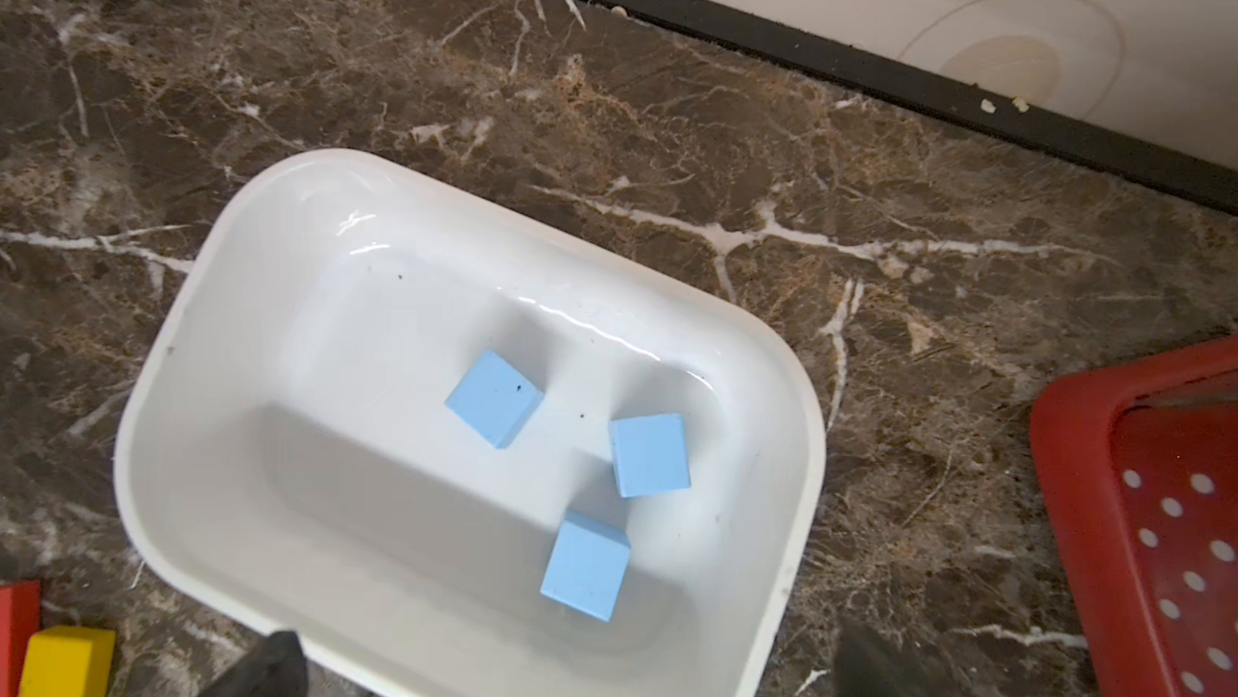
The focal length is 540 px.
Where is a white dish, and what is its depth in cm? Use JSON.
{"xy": [217, 389], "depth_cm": 23.2}
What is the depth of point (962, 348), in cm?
26.0
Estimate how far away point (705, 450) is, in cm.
25.2
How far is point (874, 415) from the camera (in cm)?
25.6
